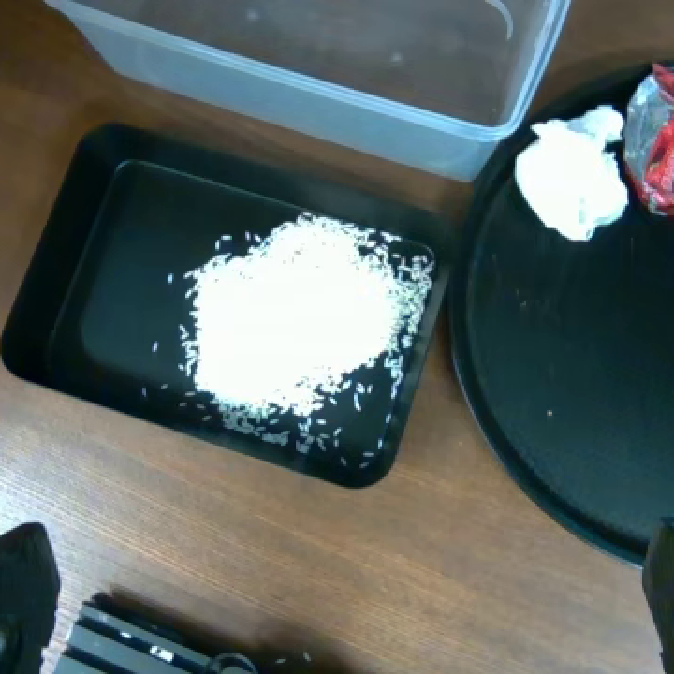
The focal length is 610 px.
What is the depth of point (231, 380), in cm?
42.6
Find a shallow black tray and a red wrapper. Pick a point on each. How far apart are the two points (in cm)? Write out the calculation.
Shallow black tray: pixel (156, 195), depth ≈ 44.8 cm
Red wrapper: pixel (663, 124), depth ≈ 40.4 cm
Offset across the image ≈ 35.5 cm
Depth offset = 44.8 − 40.4 = 4.4 cm
Distance = √(offset across the image² + depth offset²) = √(35.5² + 4.4²) = 35.8 cm
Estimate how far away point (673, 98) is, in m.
0.41
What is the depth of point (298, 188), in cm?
43.4
